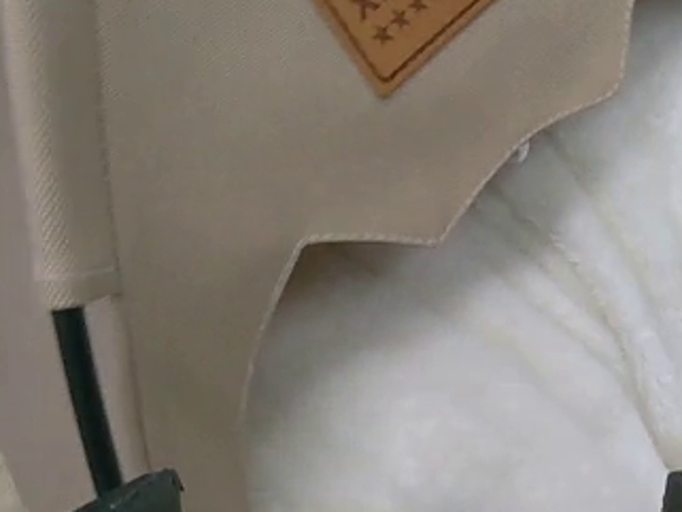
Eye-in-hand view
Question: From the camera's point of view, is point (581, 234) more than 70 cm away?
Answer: No.

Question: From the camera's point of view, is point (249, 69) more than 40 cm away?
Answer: No.

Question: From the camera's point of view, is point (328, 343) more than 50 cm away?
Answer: No.

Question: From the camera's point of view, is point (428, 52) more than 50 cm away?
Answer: No.

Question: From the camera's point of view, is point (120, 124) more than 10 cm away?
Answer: Yes.

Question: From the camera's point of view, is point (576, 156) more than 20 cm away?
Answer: Yes.

